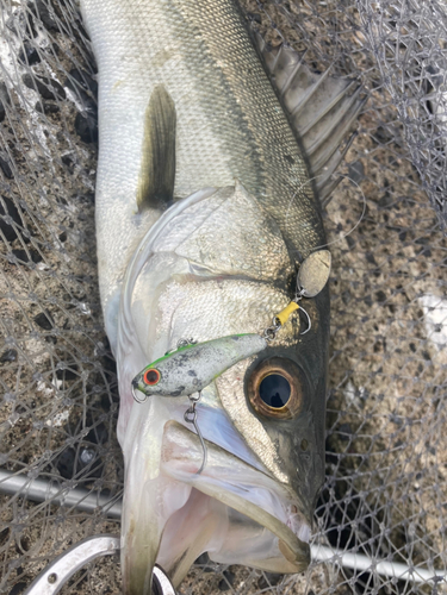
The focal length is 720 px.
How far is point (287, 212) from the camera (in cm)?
39.6
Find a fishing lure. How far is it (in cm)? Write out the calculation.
Pixel: (223, 350)
Edges: (140, 402), (328, 271)
Size in the image = √((328 - 140)² + (402 - 271)²) = 229 px
Physical size ≈ 10.0 cm
Distance from the camera = focal length · physical size / size in the image = 720 · 10.0 / 229 = 31.4 cm
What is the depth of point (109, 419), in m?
0.413
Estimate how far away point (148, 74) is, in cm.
41.4
